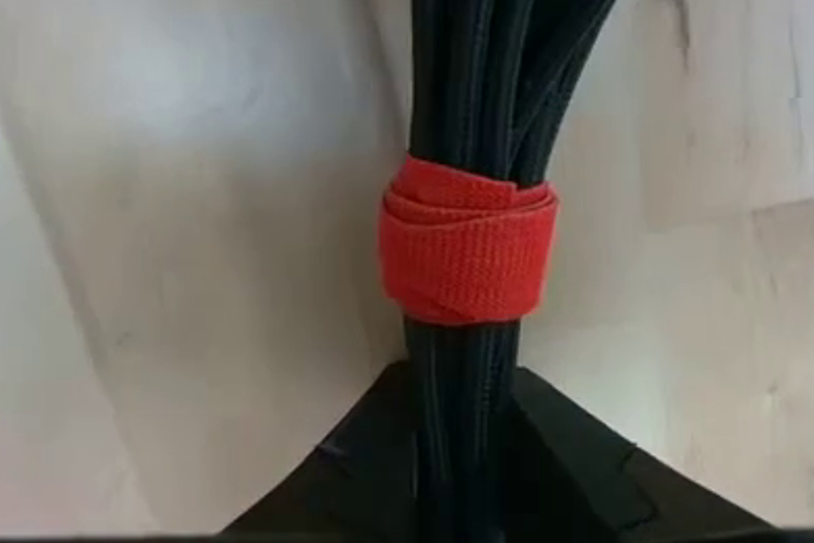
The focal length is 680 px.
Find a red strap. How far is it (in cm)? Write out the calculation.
Location: (463, 225)
Edge pixels: (380, 231), (546, 264)
Apparent size = sqrt((546 - 380)^2 + (264 - 231)^2) = 169 px
Physical size: about 2.1 cm
Distance from the camera = focal length * physical size / apparent size = 680 * 2.1 / 169 = 8.4 cm
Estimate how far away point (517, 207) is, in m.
0.08
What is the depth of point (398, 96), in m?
0.10
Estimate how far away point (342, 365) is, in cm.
11.0
